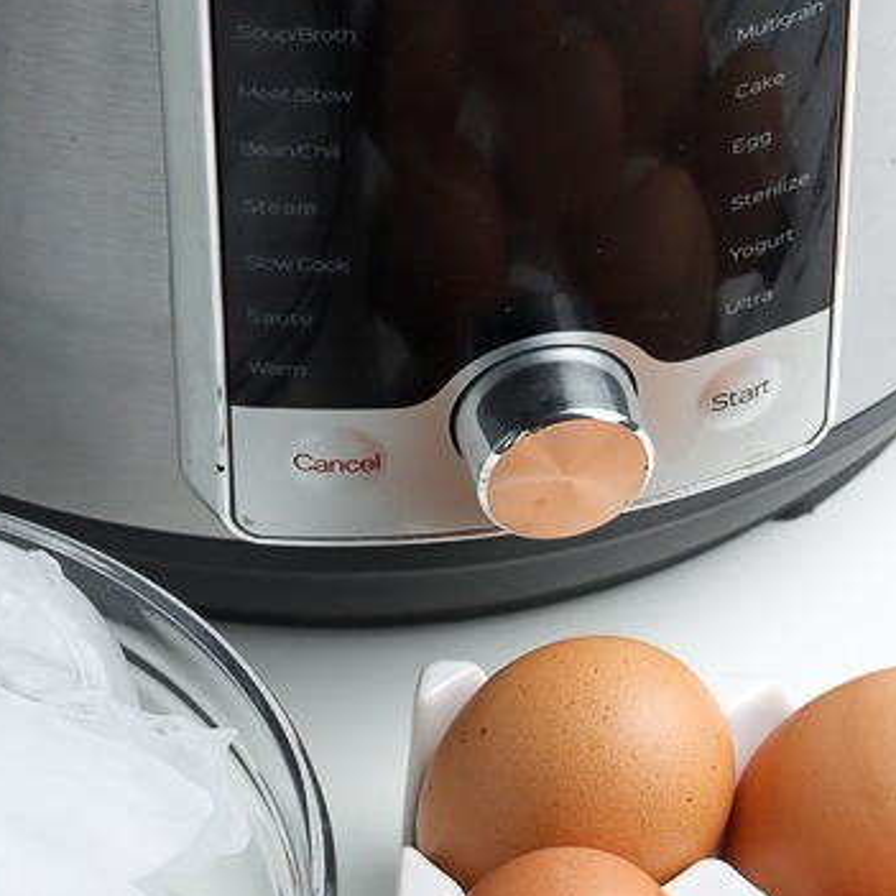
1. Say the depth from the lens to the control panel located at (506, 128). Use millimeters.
Approximately 804 millimeters.
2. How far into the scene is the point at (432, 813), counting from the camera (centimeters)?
85.4 centimeters or so.
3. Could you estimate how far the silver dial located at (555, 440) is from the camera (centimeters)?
It's roughly 82.6 centimeters from the lens.
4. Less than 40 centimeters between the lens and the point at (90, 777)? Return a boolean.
false
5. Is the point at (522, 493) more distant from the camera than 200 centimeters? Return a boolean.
false
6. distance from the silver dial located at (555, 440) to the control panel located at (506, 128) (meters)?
~0.055 meters
